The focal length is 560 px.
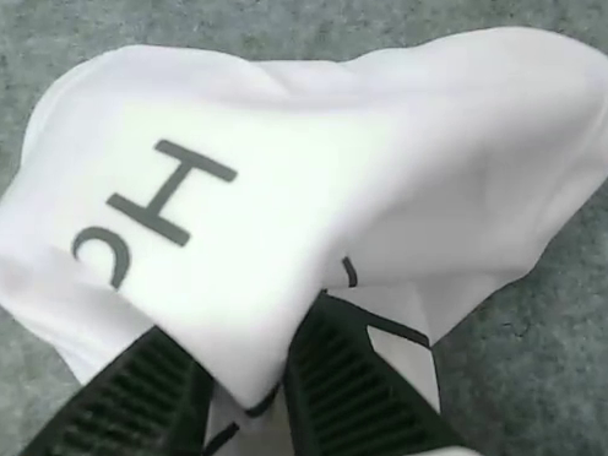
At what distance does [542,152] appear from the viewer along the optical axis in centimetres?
13.0

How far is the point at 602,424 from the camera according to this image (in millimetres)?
147

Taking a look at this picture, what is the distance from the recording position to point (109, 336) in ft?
0.403

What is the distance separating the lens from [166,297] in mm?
108

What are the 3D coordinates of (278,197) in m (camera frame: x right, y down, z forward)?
(-0.005, -0.006, 0.112)

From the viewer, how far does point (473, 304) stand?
14.7 cm

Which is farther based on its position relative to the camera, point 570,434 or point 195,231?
point 570,434

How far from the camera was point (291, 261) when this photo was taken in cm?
10.8

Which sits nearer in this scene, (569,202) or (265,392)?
(265,392)

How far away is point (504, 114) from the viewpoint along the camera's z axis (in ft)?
0.395

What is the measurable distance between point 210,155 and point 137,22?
0.252 feet

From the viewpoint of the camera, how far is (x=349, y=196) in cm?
11.1

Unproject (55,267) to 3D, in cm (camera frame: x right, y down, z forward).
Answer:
(-5.4, 0.9, 11.9)

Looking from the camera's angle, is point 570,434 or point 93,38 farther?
point 93,38

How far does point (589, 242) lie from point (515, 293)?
0.025 metres

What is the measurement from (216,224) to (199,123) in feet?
0.077

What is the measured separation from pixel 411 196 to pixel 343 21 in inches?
3.03

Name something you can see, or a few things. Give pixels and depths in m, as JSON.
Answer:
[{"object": "white shirt", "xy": [302, 174], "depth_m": 0.112}]
